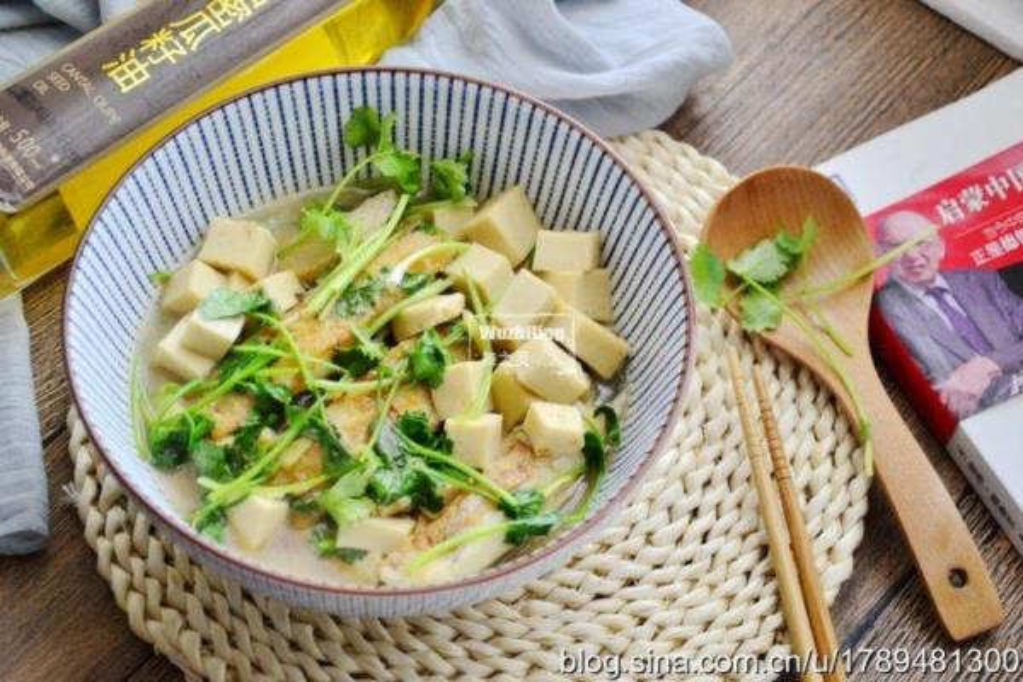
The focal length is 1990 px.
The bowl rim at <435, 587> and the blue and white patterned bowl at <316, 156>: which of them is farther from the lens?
the blue and white patterned bowl
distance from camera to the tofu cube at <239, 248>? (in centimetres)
71 centimetres
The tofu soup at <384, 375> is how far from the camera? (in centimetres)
69 centimetres
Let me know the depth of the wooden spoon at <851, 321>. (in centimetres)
76 centimetres
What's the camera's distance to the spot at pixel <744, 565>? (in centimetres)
71 centimetres
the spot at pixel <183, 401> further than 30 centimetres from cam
yes
